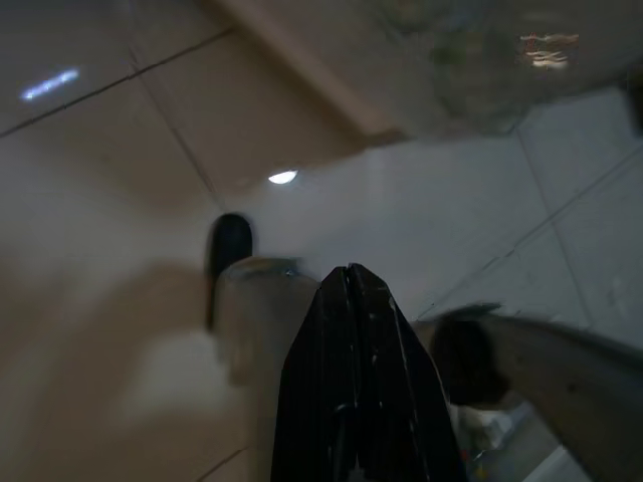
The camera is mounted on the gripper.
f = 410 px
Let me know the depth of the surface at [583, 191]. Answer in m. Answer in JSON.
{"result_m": 0.91}
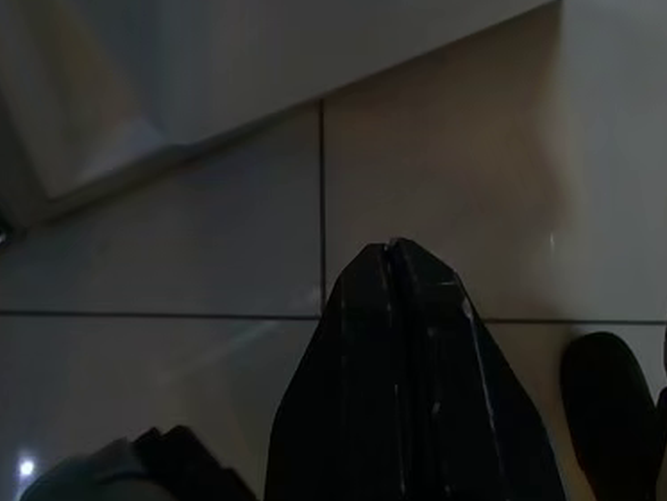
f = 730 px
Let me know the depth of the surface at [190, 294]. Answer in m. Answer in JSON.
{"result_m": 0.57}
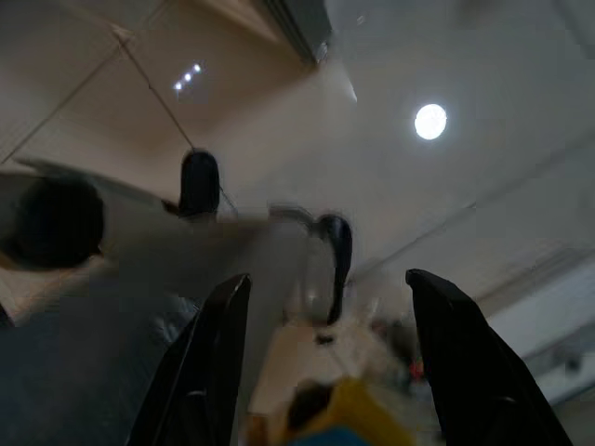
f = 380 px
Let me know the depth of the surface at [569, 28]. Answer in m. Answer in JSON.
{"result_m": 0.56}
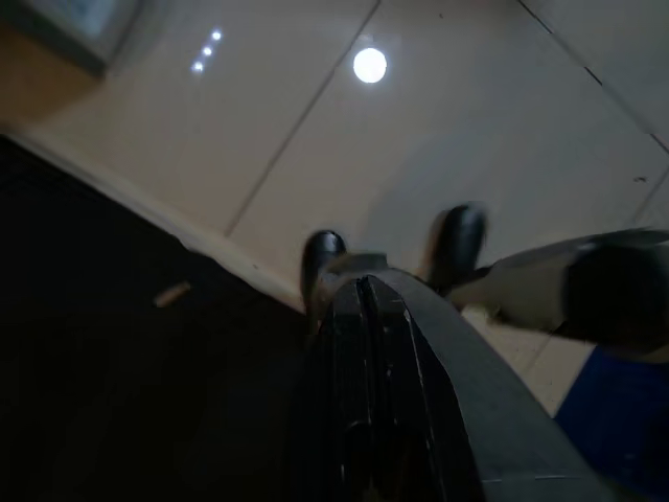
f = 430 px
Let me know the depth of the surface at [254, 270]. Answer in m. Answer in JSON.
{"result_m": 0.65}
